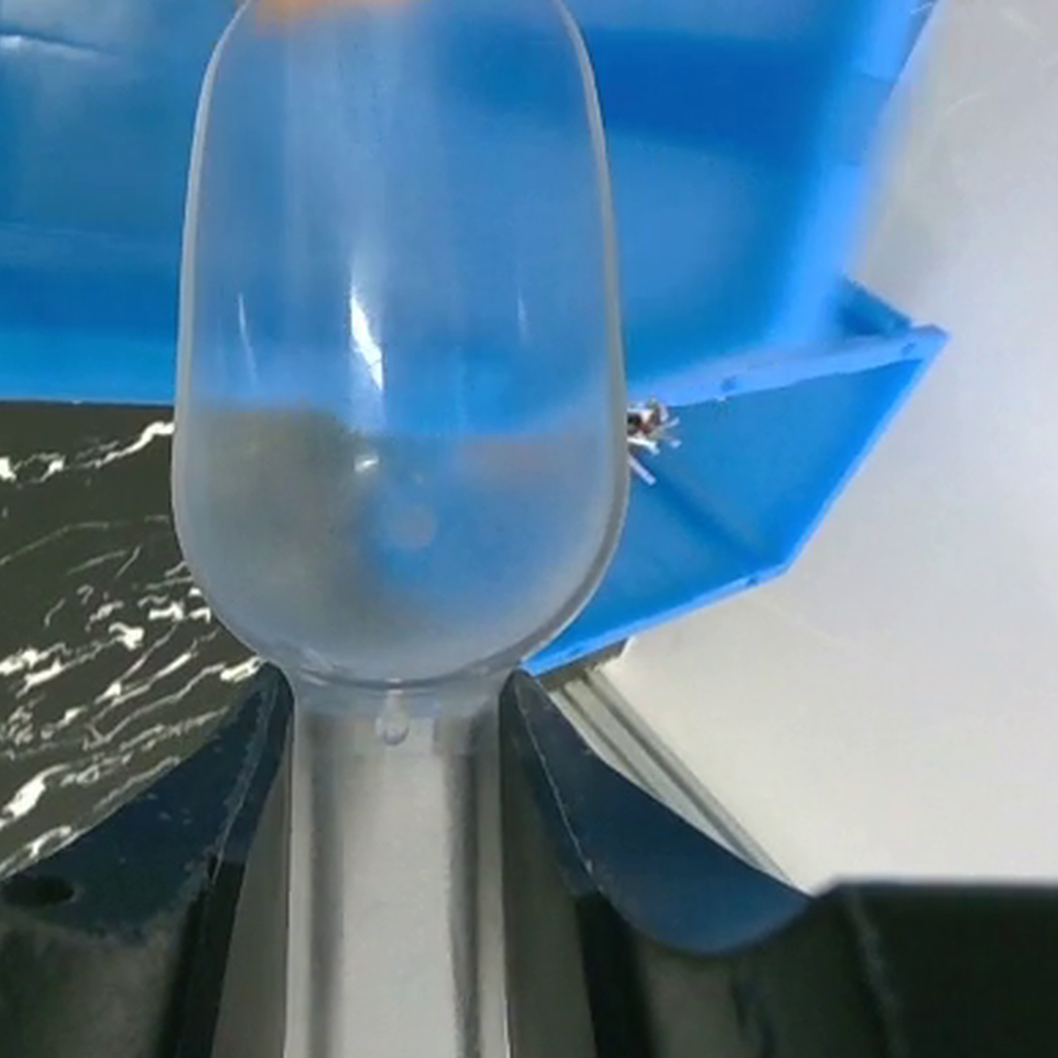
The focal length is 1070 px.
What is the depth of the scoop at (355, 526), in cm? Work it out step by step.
Actual size ≈ 5.1 cm
Endpoints: (178, 526), (617, 526)
Size in the image = 617 − 178 = 439 px
Depth = focal length × actual size / size in the image = 1070 × 5.1 / 439 = 12.4 cm
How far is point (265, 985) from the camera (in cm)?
9.9
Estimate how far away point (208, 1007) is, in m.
0.07
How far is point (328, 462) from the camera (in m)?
0.12
